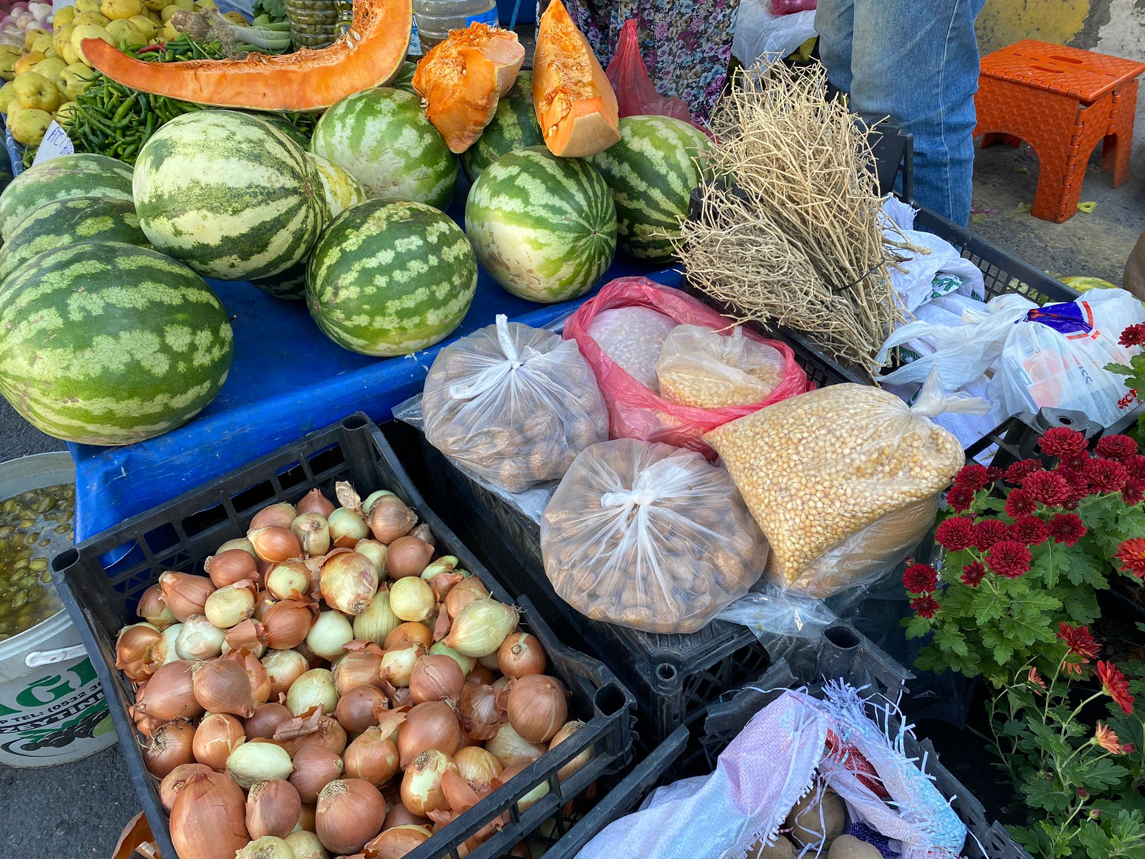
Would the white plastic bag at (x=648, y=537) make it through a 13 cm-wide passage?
No
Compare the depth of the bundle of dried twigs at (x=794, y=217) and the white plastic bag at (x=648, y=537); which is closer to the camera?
The white plastic bag
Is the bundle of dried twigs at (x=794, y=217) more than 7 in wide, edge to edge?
Yes
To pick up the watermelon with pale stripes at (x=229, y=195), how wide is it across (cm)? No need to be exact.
25 cm
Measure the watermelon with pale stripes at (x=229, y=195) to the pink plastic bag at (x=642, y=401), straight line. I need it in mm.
575 mm
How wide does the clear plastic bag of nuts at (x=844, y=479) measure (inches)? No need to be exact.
11 in
